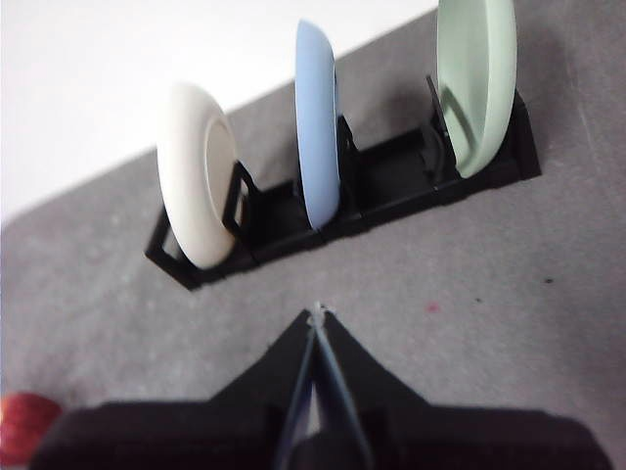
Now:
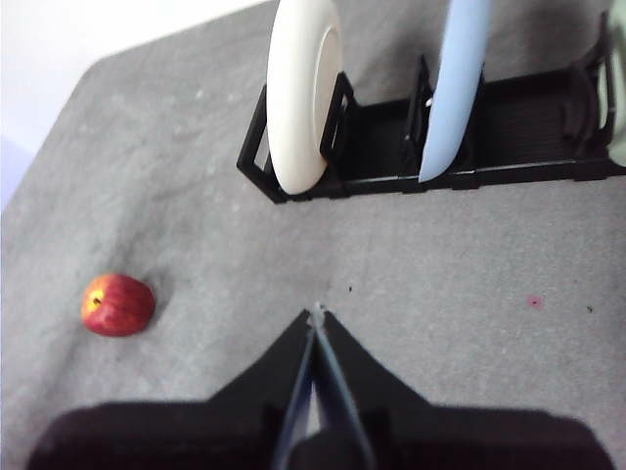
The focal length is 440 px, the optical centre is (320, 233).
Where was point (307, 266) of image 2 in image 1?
[225, 338]
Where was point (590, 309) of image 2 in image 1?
[479, 300]
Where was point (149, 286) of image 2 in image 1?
[58, 404]
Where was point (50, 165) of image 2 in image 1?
out of view
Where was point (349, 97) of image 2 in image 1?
[248, 182]
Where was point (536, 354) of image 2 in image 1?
[443, 352]
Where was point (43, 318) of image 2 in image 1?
out of view
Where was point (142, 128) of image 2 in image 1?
[57, 261]
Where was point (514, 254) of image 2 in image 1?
[407, 273]
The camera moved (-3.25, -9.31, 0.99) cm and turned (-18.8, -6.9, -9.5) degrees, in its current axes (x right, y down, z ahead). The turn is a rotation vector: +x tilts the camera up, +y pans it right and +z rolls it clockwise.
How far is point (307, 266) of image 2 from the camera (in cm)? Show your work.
Match in image 1: (225, 338)
Lens distortion: small
Without the rotation = (225, 338) rotated by (18.8, 6.9, 9.5) degrees = (277, 179)
Shift in y = 179 − 266 = -87 px
Pixels from centre = 179 − 233 = -54 px
Depth = (focal length × move down − pixels from centre × move ahead) ÷ shift = (440 × (-9.31) − (-54) × 0.99) ÷ (-87) = (-4096.4 − (-53.46)) ÷ (-87) = -4042.94 ÷ (-87) = 46.5 cm
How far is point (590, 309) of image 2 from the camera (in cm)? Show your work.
Match in image 1: (479, 300)
Lens distortion: small
Without the rotation = (479, 300) rotated by (18.8, 6.9, 9.5) degrees = (539, 186)
Shift in y = 186 − 309 = -123 px
Pixels from centre = 186 − 233 = -47 px
Depth = (focal length × move down − pixels from centre × move ahead) ÷ shift = (440 × (-9.31) − (-47) × 0.99) ÷ (-123) = (-4096.4 − (-46.53)) ÷ (-123) = -4049.87 ÷ (-123) = 32.9 cm
